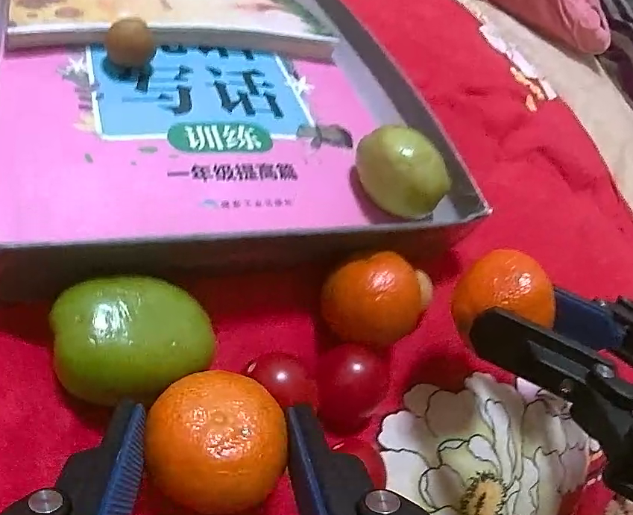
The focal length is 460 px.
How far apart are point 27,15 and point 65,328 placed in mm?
185

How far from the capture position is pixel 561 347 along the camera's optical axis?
0.134m

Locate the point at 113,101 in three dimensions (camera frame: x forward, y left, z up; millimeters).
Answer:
(191, 91, 75)

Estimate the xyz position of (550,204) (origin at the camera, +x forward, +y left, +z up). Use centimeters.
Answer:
(33.4, -19.0, 4.5)

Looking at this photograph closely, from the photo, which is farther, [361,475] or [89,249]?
[89,249]

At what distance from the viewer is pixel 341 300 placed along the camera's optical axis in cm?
17.1

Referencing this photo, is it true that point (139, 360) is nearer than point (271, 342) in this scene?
Yes

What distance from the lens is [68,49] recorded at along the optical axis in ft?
0.645

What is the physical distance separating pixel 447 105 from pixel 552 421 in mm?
227

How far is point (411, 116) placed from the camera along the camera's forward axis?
0.260m

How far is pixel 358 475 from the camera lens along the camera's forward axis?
0.290ft

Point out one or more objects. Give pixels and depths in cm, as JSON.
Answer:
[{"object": "small brown fruit", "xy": [130, 40], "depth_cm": 19.2}, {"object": "grey cardboard box", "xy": [230, 248], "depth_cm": 14.9}, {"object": "big green fruit", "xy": [130, 339], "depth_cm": 12.0}, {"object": "orange", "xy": [216, 445], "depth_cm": 9.8}]

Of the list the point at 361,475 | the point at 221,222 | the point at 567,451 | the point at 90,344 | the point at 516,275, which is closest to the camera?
the point at 361,475

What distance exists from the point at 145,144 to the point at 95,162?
2.4cm

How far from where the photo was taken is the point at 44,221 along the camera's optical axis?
14.6 cm

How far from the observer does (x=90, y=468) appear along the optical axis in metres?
0.078

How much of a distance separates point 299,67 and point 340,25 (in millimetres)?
62

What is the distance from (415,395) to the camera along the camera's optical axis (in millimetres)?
193
